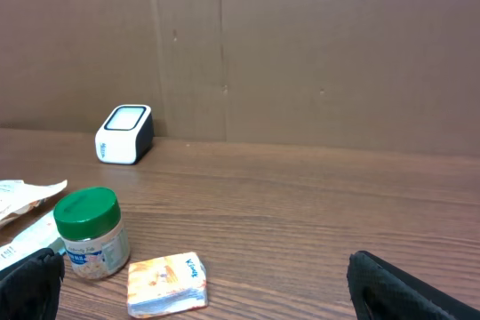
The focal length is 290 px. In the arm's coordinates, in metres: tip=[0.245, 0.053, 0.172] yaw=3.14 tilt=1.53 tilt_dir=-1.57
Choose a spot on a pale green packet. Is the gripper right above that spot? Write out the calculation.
Pale green packet: at (38, 238)
Where the gripper would land: below the image
Gap right in the image ≈ -0.224 m
Gap up in the image ≈ 0.202 m
Image right, in the arm's axes = (cos(yaw), sin(yaw)) = (cos(3.14), sin(3.14)) = (-1.000, 0.002)
Image up, in the arm's axes = (-sin(yaw), cos(yaw)) = (-0.002, -1.000)
Move = gap right × image right + gap up × image up = -0.224 × (-1.000, 0.002) + 0.202 × (-0.002, -1.000) = (0.224, -0.202) m
Target = tip + move = (0.245, 0.053) + (0.224, -0.202) = (0.469, -0.149) m
Distance to move = √(0.224² + (-0.202)²) = 0.302 m
Lined up (within 0.02 m)? 0.302 ≥ 0.02, so no
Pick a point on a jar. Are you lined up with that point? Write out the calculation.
Jar: at (90, 222)
Where the gripper would land: below the image
Gap right in the image ≈ -0.127 m
Gap up in the image ≈ 0.158 m
Image right, in the arm's axes = (cos(yaw), sin(yaw)) = (cos(3.14), sin(3.14)) = (-1.000, 0.002)
Image up, in the arm's axes = (-sin(yaw), cos(yaw)) = (-0.002, -1.000)
Move = gap right × image right + gap up × image up = -0.127 × (-1.000, 0.002) + 0.158 × (-0.002, -1.000) = (0.127, -0.158) m
Target = tip + move = (0.245, 0.053) + (0.127, -0.158) = (0.372, -0.105) m
Distance to move = √(0.127² + (-0.158)²) = 0.203 m
Lined up (within 0.02 m)? 0.203 ≥ 0.02, so no
